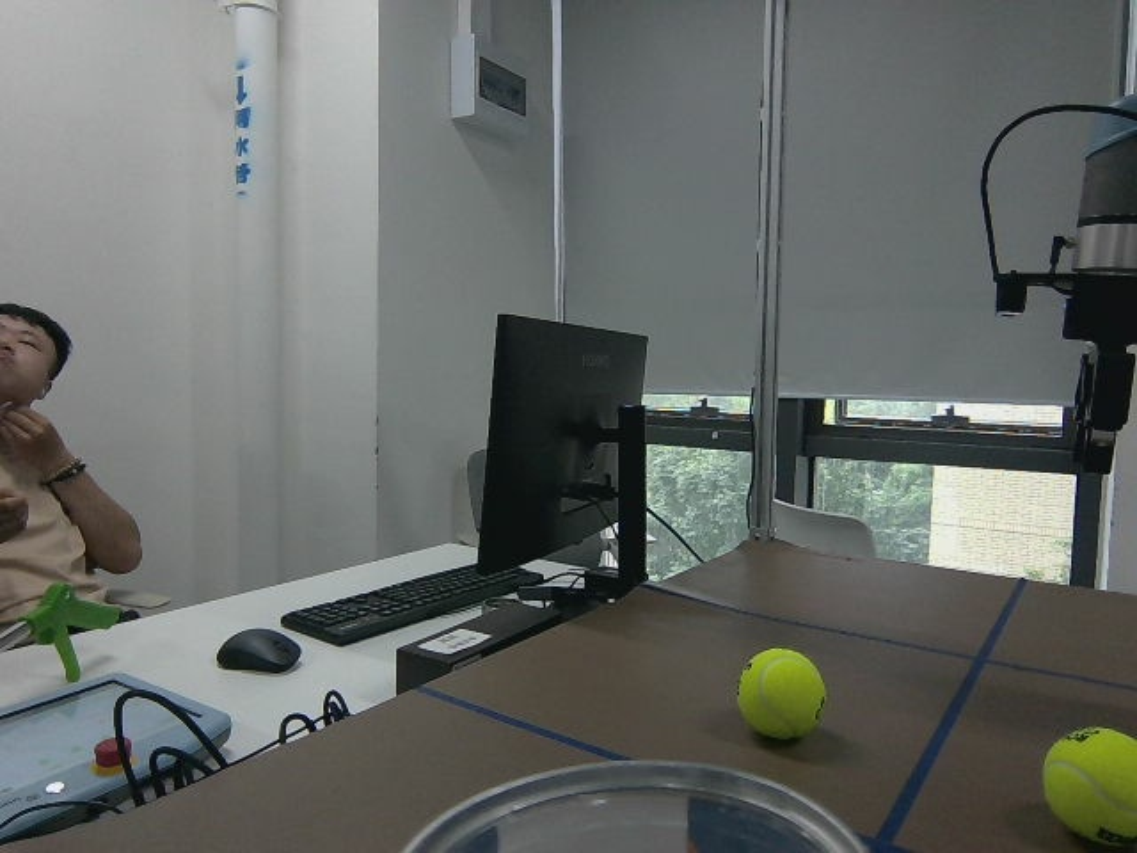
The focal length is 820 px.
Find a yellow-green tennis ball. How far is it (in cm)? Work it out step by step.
Location: (779, 683)
Endpoints: (781, 649), (781, 738)
Apparent size = 738 - 649 = 89 px
True size ≈ 6.6 cm
Depth = focal length × true size / apparent size = 820 × 6.6 / 89 = 60.8 cm
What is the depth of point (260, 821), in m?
0.512
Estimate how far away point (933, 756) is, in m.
0.625
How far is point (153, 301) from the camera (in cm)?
248.6
